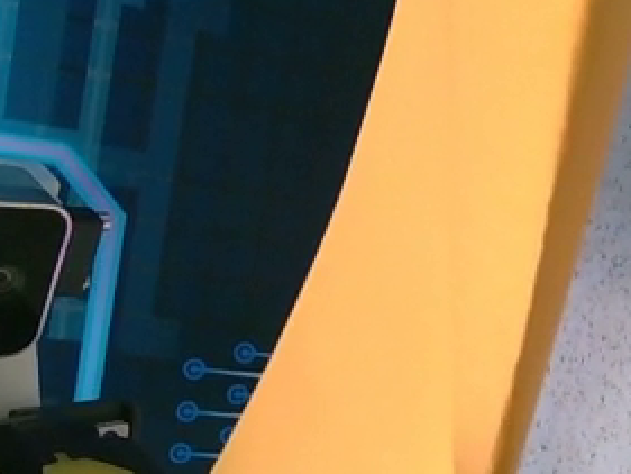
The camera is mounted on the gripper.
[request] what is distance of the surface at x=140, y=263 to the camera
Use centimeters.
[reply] 72.6 cm
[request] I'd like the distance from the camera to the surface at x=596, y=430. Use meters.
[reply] 0.366 m
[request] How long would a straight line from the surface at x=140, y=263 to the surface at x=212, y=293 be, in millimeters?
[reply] 61 mm
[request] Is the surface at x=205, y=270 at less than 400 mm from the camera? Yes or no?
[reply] no
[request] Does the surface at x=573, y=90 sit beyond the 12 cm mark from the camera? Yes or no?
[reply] no
